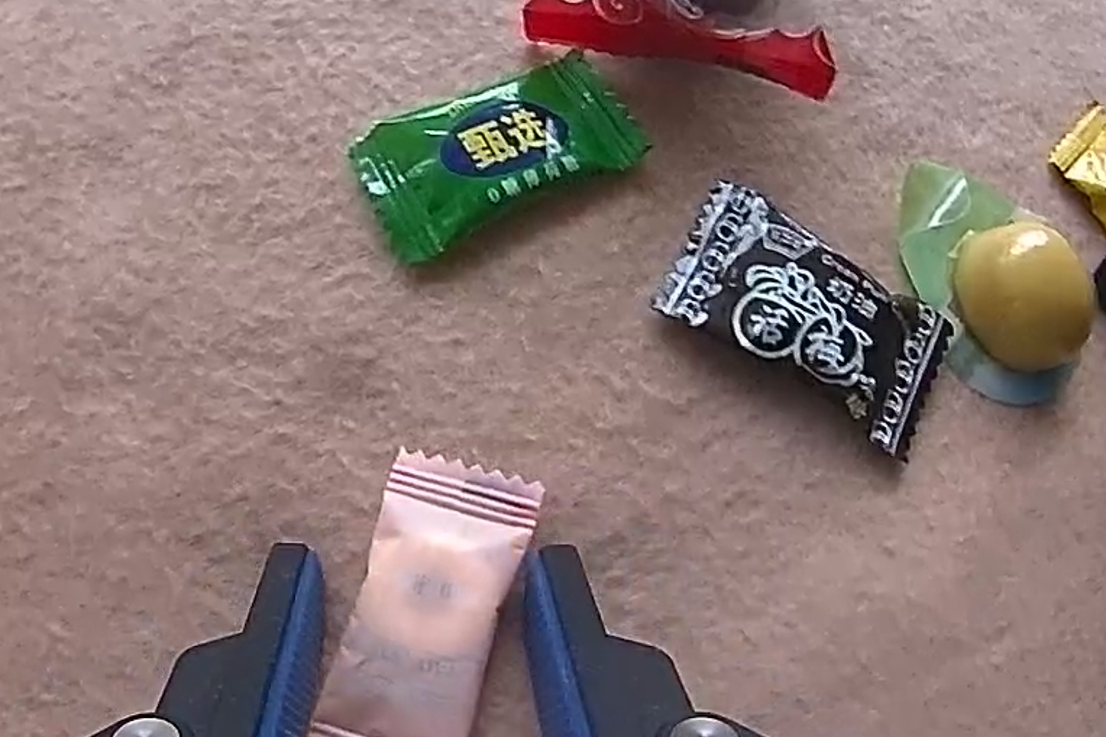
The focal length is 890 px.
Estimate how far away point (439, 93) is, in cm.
14.7
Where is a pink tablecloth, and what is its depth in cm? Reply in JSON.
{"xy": [38, 193], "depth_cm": 13.7}
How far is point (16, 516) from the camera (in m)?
0.120
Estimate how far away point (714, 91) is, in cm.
15.0
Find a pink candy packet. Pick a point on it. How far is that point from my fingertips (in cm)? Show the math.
Where the fingertips would meet: pixel (424, 573), depth ≈ 13.1 cm
Pink candy packet: pixel (421, 634), depth ≈ 11.5 cm
Forward = object depth - fingertip depth = 11.5 - 13.1 = -1.6 cm
Right of the fingertips ≈ 0.0 cm
Down from the fingertips ≈ 0.4 cm
Distance = √(forward² + right² + down²) = √((-1.6)² + 0.0² + 0.4²) = 1.6 cm
